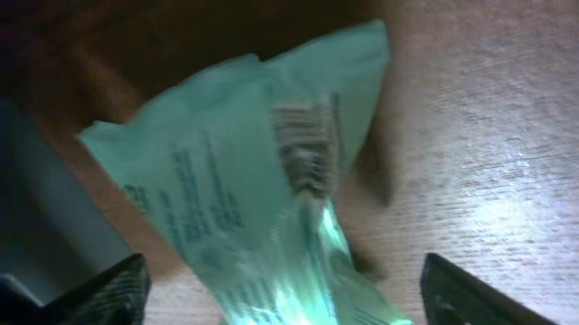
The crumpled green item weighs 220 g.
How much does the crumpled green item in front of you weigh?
It weighs 220 g.
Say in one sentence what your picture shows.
It shows a crumpled light green piece of material lying on a brown, wood-like surface.
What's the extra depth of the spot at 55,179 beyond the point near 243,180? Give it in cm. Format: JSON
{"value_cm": 5.4}
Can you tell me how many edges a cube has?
Twelve edges
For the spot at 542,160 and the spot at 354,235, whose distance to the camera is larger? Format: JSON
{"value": "spot at 354,235"}
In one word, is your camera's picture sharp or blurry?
Blurry
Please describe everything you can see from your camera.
A crumpled, pale green piece of soft-looking material, perhaps cloth or paper, lies on a brown surface with a streaky, wood-like look. Dark shapes show at the bottom left and bottom right corners, and a dark grey, straight-edged shape is at the left. The upper left of the view is in shadow.
